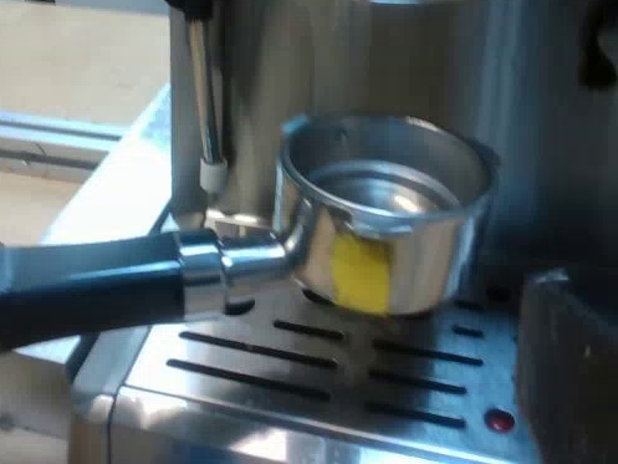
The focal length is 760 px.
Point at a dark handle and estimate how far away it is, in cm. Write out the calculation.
Location: (32, 292)
Endpoints: (37, 247), (42, 340)
Span in the image = √((42 - 37)² + (340 - 247)²) = 93 px
Actual span ≈ 2.5 cm
Depth = focal length × actual span / span in the image = 760 × 2.5 / 93 = 20.4 cm
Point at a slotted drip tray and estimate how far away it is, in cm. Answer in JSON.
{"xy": [424, 382], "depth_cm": 29.3}
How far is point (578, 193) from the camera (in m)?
0.324
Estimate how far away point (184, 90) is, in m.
0.353
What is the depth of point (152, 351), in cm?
30.8
